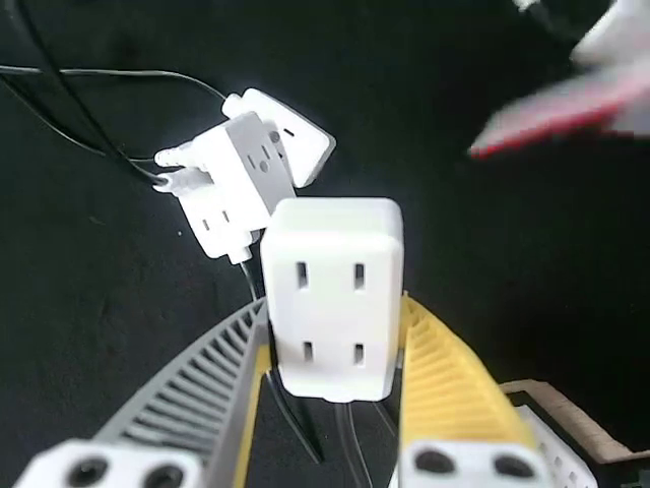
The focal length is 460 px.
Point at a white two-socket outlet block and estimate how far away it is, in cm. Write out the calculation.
Position in the image: (332, 251)
Edge pixels: (268, 300), (399, 300)
Span in the image = 399 - 268 = 131 px
True span ≈ 3.2 cm
Depth = focal length × true span / span in the image = 460 × 3.2 / 131 = 11.2 cm
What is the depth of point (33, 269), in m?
0.29
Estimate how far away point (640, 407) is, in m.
0.24
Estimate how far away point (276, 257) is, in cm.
10.7
